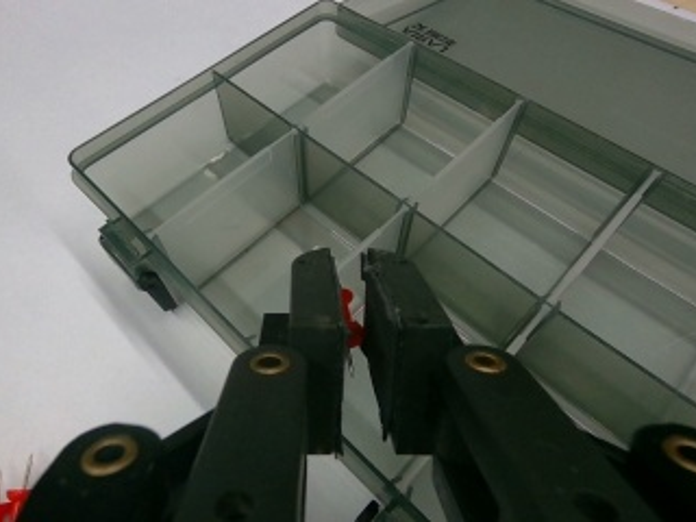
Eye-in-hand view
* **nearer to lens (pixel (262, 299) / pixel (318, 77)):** Pixel (262, 299)
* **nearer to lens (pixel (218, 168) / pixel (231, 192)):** Pixel (231, 192)
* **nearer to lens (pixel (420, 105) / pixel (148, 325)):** Pixel (148, 325)
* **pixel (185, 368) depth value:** 158mm
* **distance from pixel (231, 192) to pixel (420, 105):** 99mm
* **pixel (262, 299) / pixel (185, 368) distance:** 36mm
